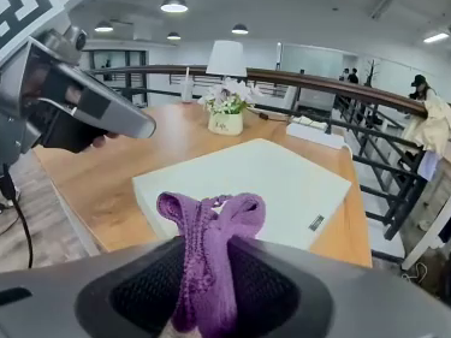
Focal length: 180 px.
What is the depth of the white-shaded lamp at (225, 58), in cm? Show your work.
True span ≈ 17.6 cm
Edges: (209, 58), (243, 58)
Span in pixels = 243 - 209 = 34 px
Distance from the camera = focal length · true span / span in pixels = 180 · 17.6 / 34 = 93.2 cm
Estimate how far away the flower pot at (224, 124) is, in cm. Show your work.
True span ≈ 12.2 cm
Edges: (208, 124), (242, 124)
Span in pixels = 242 - 208 = 34 px
Distance from the camera = focal length · true span / span in pixels = 180 · 12.2 / 34 = 64.6 cm
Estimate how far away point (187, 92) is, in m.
1.111
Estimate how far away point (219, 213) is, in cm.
11.5
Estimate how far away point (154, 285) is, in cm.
7.2
